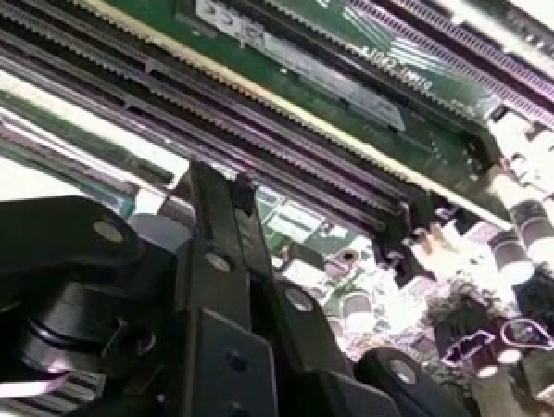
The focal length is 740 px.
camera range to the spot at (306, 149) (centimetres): 17.0
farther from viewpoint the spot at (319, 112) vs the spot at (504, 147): spot at (504, 147)
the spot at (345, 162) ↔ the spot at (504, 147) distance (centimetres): 3.7
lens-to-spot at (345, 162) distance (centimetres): 17.3
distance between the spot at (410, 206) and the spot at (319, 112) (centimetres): 5.4
